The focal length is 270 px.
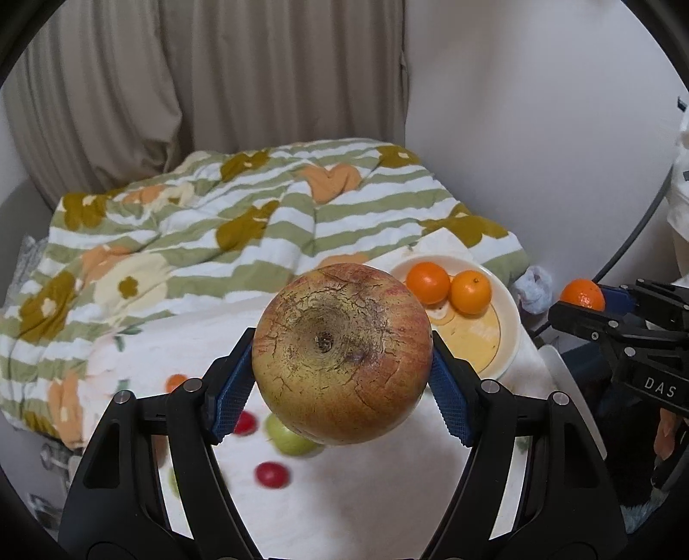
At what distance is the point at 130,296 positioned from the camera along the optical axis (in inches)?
21.63

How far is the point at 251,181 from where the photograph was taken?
0.93m

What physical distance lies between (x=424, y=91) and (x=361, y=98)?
373mm

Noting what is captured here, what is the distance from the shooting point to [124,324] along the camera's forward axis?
0.51 m

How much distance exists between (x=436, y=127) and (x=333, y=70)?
22.53 inches

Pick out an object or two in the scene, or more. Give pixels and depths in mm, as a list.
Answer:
- apple (342, 353): 77 mm

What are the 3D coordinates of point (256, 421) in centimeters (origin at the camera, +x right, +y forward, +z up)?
(-9.5, 24.0, -17.2)

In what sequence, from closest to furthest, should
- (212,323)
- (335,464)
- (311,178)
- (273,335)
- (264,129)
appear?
(273,335)
(335,464)
(212,323)
(311,178)
(264,129)

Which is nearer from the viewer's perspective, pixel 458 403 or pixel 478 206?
pixel 458 403

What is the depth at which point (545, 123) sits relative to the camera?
51.7cm

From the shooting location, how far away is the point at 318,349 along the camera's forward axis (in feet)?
0.26

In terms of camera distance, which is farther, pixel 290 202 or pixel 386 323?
pixel 290 202

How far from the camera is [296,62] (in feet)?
3.17

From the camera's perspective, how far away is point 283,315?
0.294 feet

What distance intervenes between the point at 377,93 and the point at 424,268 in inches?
49.82

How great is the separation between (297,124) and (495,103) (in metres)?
0.94

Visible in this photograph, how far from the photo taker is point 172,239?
70.2 centimetres

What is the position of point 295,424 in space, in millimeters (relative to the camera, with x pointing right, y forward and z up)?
(-16, 77, -55)
